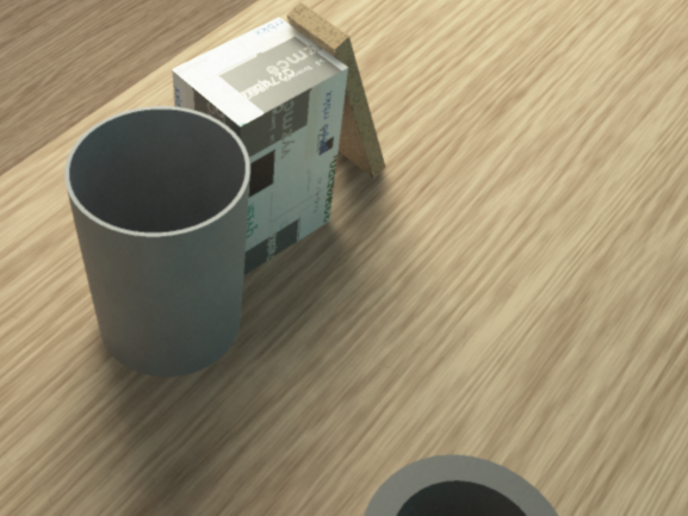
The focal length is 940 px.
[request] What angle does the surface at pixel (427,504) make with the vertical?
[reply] 0 degrees
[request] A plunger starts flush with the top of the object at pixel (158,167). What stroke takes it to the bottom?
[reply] 12.8 centimeters
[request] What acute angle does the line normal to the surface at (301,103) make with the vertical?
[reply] 90 degrees
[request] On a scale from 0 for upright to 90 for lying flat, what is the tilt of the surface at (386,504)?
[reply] 90 degrees
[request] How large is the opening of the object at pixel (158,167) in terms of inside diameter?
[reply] 9.2 centimeters
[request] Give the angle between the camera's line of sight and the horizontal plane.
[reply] 50 degrees
